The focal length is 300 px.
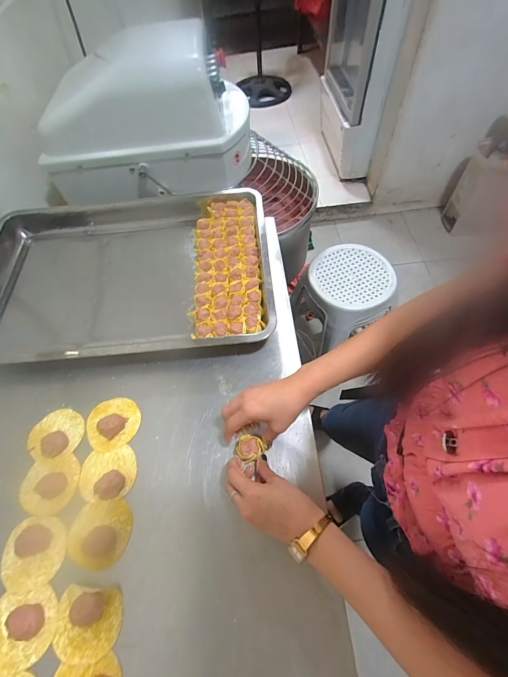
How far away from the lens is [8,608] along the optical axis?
0.373m

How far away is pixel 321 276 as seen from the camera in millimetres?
990

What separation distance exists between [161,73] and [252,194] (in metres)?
0.322

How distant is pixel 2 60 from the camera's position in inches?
32.15

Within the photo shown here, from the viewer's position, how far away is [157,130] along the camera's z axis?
744 millimetres

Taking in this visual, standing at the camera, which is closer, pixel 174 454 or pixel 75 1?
pixel 174 454

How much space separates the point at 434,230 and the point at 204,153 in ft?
5.278

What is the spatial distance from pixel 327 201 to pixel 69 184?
1376mm

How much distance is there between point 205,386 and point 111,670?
349mm

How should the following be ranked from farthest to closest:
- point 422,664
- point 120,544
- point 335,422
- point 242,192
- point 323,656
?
point 335,422
point 242,192
point 120,544
point 323,656
point 422,664

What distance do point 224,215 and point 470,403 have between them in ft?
1.940

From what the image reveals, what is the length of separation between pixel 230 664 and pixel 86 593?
187 mm

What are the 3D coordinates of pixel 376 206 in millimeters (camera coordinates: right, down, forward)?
(694, -751, 1729)

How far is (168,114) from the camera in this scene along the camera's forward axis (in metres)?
0.711

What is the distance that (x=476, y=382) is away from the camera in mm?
195

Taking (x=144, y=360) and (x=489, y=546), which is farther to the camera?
(x=144, y=360)

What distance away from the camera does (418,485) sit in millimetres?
291

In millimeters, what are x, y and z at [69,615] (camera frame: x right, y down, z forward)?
(-223, 335, 367)

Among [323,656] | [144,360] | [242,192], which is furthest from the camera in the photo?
[242,192]

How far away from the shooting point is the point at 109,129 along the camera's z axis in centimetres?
74.8

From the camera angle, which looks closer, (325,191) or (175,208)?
(175,208)

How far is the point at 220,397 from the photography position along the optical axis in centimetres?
49.7

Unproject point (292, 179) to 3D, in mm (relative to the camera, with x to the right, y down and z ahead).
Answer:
(117, -487, 932)
